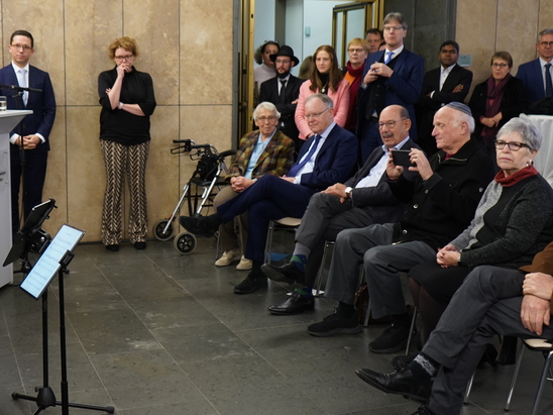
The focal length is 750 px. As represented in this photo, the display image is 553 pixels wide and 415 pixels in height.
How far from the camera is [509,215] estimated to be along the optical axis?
3587 millimetres

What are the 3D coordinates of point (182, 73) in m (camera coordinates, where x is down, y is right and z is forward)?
(-1.27, -0.89, 7.06)

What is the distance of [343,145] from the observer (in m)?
5.39

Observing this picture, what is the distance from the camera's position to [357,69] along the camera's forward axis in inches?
268

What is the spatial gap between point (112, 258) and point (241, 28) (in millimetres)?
2932

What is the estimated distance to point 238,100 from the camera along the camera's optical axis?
316 inches

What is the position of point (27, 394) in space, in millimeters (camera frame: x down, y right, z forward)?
(872, -1158, 3437)

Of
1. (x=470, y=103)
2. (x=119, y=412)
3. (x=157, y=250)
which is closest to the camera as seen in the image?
(x=119, y=412)

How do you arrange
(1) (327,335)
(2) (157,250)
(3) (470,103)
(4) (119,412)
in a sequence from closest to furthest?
(4) (119,412)
(1) (327,335)
(2) (157,250)
(3) (470,103)

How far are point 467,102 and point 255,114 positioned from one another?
9.50ft

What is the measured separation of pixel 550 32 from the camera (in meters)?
7.81

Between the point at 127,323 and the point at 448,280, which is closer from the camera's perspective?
the point at 448,280

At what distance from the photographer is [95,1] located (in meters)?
6.62

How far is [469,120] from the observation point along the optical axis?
4.14 metres

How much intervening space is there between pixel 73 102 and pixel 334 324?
351 cm

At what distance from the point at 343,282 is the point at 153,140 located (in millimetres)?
3221

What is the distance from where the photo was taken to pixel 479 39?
27.4 feet

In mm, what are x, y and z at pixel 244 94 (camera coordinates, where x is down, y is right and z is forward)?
(-1196, -339, 7969)

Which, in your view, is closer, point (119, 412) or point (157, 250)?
point (119, 412)

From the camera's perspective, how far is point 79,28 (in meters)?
6.59

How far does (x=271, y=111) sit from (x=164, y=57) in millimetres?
1576

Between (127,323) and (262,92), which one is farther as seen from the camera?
(262,92)

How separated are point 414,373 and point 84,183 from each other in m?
4.38
